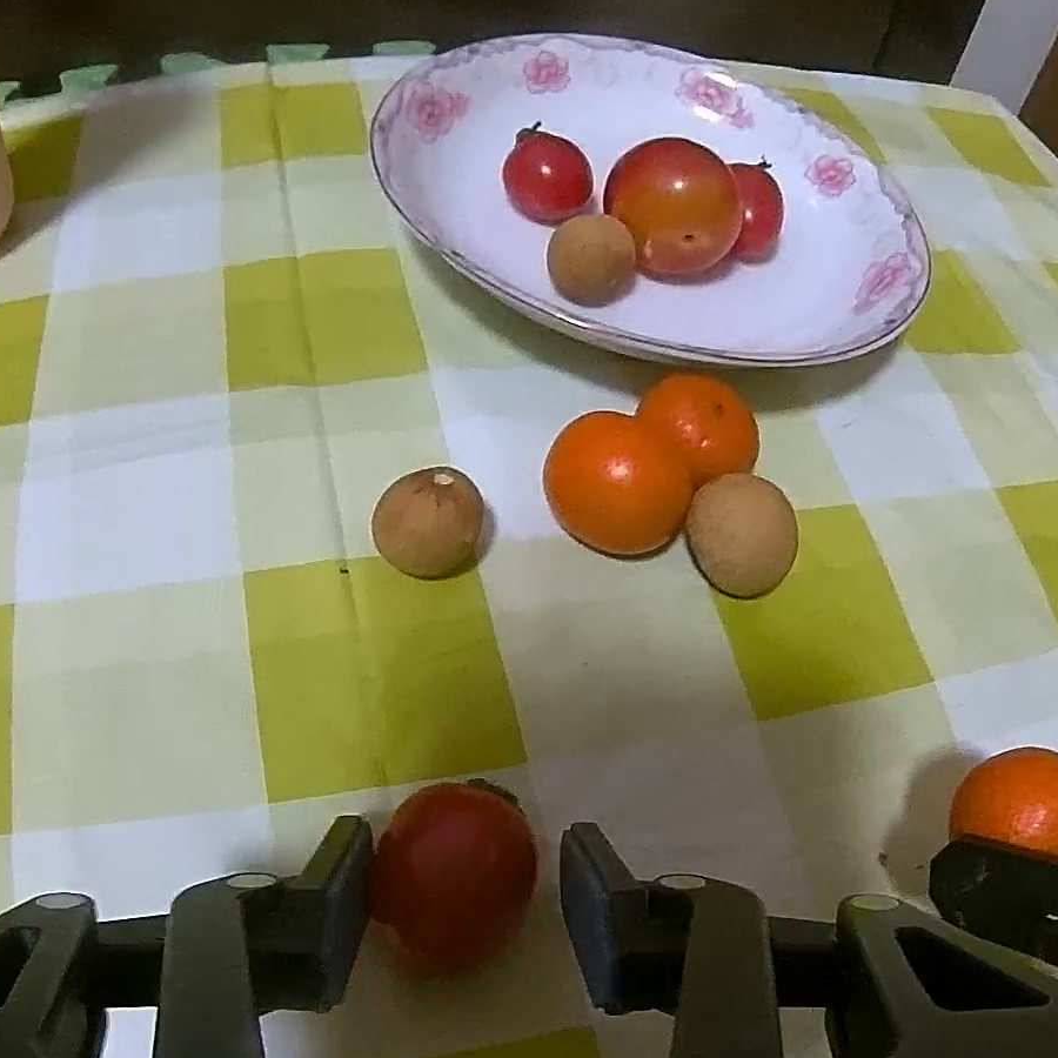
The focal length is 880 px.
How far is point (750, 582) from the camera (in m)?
0.20
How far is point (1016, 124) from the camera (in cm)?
34.3
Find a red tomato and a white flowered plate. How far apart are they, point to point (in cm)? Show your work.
Red tomato: pixel (452, 872), depth ≈ 13.8 cm
White flowered plate: pixel (843, 283), depth ≈ 25.1 cm
Offset in the image plane ≈ 19.7 cm
Depth offset = 25.1 - 13.8 = 11.3 cm
Straight-line distance = √(offset in the image plane² + depth offset²) = √(19.7² + 11.3²) = 22.7 cm
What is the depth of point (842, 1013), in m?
0.08
